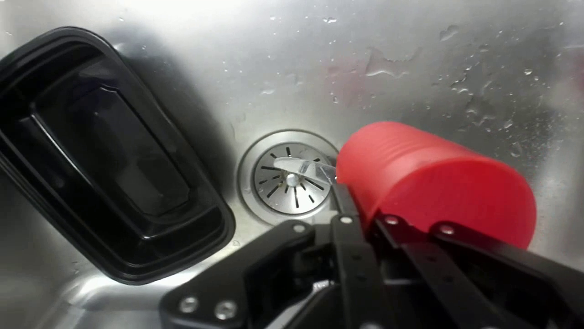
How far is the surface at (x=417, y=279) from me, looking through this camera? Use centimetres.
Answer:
9.3 centimetres from the camera.
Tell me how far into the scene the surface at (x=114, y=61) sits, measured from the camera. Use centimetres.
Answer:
Approximately 25.0 centimetres.
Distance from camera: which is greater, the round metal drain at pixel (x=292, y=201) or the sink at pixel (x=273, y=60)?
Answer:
The round metal drain lies farther out.
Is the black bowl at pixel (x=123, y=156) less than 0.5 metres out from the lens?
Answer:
yes
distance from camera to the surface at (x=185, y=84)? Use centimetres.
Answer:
It's 31.1 centimetres away.
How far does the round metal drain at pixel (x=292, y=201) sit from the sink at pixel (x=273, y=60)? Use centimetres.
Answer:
Best guess: 14.9 centimetres.
